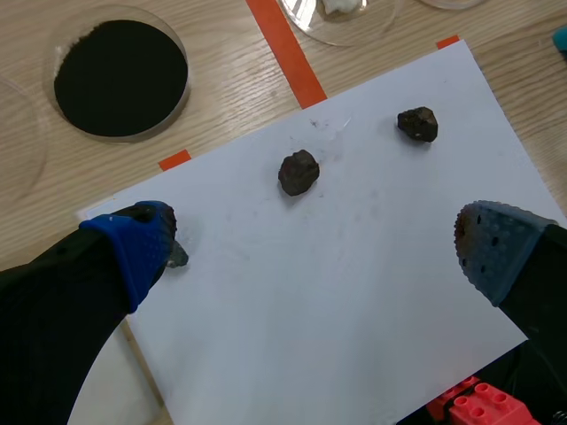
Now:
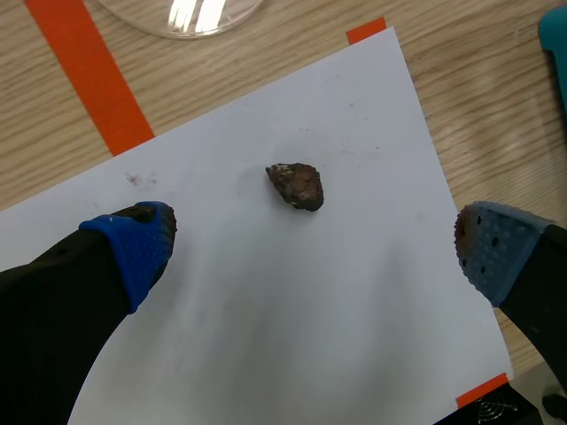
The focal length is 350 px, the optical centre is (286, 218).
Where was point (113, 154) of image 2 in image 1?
[302, 108]
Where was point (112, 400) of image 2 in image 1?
[294, 283]
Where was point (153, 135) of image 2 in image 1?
[326, 98]
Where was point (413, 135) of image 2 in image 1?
[486, 101]
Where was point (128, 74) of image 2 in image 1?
[312, 64]
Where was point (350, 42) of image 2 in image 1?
[438, 47]
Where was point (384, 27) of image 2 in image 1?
[458, 39]
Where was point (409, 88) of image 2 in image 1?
[478, 74]
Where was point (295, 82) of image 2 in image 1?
[409, 69]
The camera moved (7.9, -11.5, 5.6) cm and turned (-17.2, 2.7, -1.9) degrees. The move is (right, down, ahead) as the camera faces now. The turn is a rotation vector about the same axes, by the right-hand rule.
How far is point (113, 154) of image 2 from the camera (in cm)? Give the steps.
In image 1: (302, 108)
Lens distortion: small
Corrected for the turn = (302, 108) rotated by (17.2, -2.7, 1.9) degrees = (293, -23)
Shift in x = 293 − 113 = 180 px
Pixels from centre = 293 − 286 = 7 px
Depth = (focal length × move right − pixels from centre × move ahead) ÷ shift = (350 × 7.9 − 7 × 5.6) ÷ 180 = (2765 − 39.2) ÷ 180 = 2725.8 ÷ 180 = 15.1 cm
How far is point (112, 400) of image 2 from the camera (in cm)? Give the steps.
In image 1: (294, 283)
Lens distortion: small
Corrected for the turn = (294, 283) rotated by (17.2, -2.7, 1.9) degrees = (277, 177)
Shift in y = 177 − 400 = -223 px
Pixels from centre = 177 − 218 = -41 px
Depth = (focal length × move down − pixels from centre × move ahead) ÷ shift = (350 × (-11.5) − (-41) × 5.6) ÷ (-223) = (-4025 − (-229.6)) ÷ (-223) = -3795.4 ÷ (-223) = 17.0 cm
